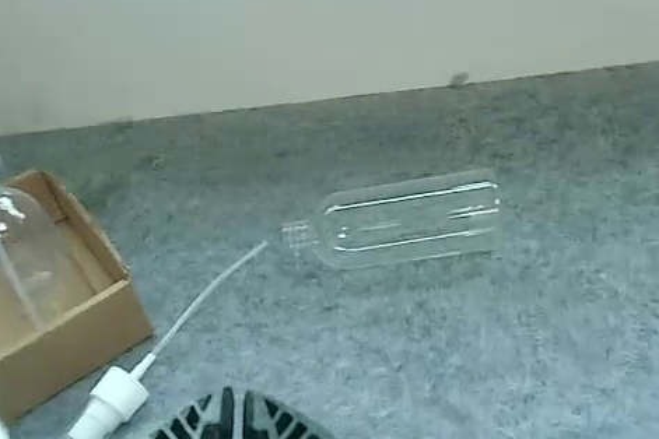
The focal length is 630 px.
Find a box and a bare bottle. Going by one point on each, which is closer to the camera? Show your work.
Box: at (31, 353), depth: about 30.0 cm
Bare bottle: at (407, 220), depth: about 36.0 cm
Comparison: 30.0 < 36.0
Closer to the camera: box
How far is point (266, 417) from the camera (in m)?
0.119
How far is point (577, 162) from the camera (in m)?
0.363
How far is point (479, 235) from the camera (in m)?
0.339
